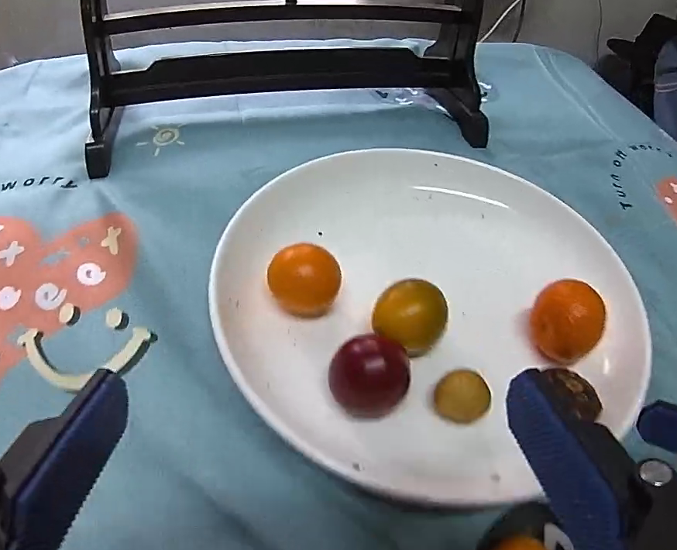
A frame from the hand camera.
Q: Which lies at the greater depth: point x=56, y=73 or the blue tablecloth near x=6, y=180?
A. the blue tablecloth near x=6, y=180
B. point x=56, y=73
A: B. point x=56, y=73
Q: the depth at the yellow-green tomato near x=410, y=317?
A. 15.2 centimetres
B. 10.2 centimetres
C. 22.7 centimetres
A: C. 22.7 centimetres
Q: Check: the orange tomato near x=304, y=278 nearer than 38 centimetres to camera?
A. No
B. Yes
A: B. Yes
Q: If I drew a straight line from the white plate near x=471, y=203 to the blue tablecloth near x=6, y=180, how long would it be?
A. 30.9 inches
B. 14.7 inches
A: B. 14.7 inches
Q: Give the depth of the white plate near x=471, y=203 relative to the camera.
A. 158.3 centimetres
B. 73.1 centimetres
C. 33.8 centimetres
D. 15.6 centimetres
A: C. 33.8 centimetres
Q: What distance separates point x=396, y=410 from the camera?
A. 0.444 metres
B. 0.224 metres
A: B. 0.224 metres
